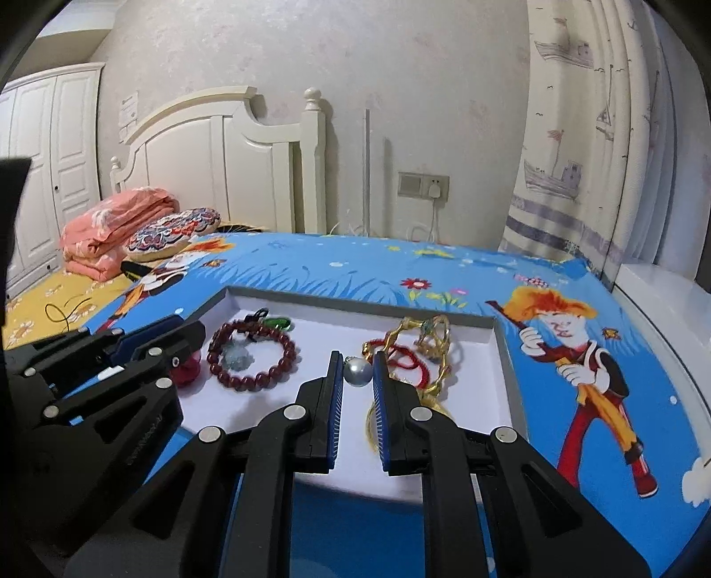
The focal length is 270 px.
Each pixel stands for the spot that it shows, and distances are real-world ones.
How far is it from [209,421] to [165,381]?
0.370 feet

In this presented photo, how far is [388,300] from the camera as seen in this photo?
324 mm

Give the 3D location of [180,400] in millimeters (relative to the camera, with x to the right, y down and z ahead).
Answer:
(-148, 89, 181)

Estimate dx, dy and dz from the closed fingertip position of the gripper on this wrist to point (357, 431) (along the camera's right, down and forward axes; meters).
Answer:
(-0.001, 0.057, 0.042)

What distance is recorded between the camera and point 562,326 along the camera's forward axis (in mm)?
267

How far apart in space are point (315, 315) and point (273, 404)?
0.107 meters

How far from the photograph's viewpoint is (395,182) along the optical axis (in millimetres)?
889

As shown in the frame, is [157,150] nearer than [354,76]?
No

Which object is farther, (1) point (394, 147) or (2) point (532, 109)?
(1) point (394, 147)

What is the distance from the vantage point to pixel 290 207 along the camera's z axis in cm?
97.9

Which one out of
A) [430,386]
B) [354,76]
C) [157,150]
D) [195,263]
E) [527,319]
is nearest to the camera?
[430,386]

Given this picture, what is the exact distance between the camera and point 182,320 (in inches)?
6.01

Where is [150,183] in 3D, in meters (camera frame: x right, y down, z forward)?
(-1.133, -0.605, 1.094)

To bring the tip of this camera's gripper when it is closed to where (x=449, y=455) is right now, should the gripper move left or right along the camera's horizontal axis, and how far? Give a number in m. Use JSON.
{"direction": "right", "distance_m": 0.022}

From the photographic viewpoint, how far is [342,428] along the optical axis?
0.173 meters

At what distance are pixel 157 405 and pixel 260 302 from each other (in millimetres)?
223

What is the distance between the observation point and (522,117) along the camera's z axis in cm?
65.3

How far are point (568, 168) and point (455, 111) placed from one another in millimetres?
440

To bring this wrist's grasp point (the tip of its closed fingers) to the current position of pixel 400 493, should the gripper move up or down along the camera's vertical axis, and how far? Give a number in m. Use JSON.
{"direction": "down", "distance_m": 0.081}

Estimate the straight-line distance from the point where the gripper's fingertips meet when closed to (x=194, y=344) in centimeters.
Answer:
9.8

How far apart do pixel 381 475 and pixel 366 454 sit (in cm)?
1.8

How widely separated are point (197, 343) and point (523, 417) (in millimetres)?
207

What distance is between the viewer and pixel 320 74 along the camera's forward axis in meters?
0.748

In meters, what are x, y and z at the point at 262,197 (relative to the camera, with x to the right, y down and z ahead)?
(-0.377, -0.383, 0.993)

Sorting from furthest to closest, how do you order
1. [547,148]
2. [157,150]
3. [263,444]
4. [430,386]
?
[157,150] → [547,148] → [430,386] → [263,444]

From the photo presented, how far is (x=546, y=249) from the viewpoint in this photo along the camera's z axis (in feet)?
1.770

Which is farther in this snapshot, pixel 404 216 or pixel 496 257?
pixel 404 216
